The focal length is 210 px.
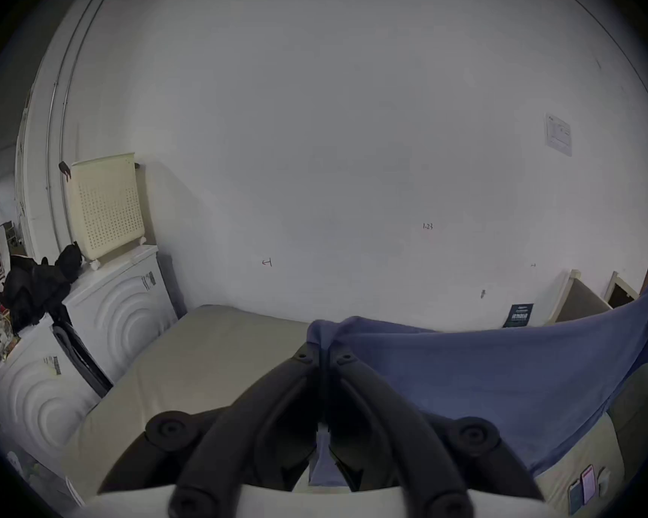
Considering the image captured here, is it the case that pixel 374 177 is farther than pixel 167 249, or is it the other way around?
pixel 167 249

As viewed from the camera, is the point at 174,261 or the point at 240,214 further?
the point at 174,261

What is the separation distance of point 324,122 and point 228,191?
1.542ft

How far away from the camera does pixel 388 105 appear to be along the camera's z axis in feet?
1.917

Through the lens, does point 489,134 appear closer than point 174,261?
Yes

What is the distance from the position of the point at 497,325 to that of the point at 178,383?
1.443 metres

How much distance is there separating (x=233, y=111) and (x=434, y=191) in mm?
829

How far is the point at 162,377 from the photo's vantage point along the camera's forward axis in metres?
0.561

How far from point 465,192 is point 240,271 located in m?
1.004

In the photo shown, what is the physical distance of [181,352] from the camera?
0.690 m

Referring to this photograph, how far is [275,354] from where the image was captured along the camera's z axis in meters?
0.763

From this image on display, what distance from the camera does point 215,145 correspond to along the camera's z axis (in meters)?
0.730

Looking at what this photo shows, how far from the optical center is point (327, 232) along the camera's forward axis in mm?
805

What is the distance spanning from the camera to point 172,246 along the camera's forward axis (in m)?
0.979

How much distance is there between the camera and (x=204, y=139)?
2.374ft

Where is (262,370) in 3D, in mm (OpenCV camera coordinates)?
(-219, 400, 677)

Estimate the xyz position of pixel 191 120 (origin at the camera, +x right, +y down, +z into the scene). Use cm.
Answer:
(-58.7, -61.0, 69.3)
